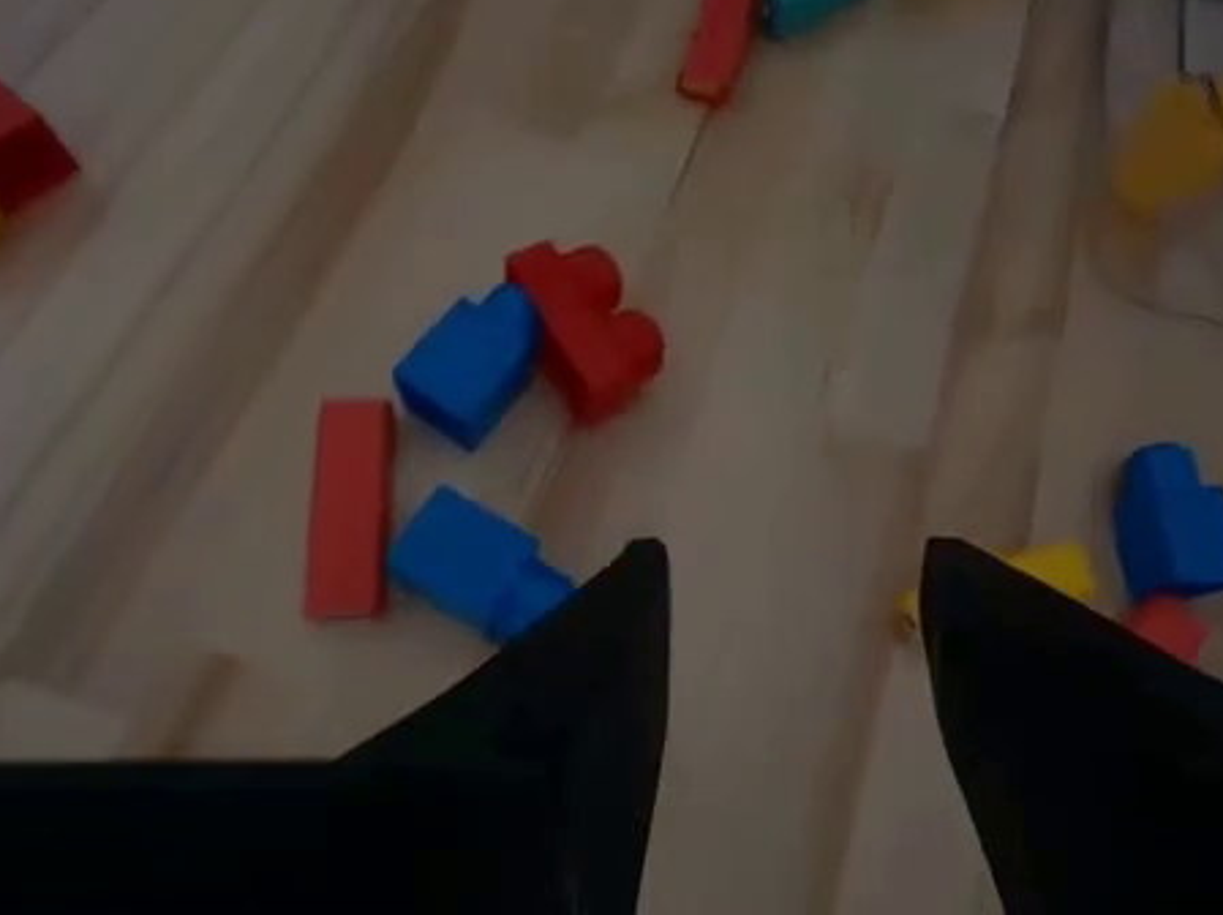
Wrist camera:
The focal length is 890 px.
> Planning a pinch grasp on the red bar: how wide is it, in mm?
Approximately 26 millimetres.
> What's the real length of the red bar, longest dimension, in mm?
About 77 millimetres, I think.
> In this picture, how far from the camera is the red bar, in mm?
Maybe 297 millimetres.
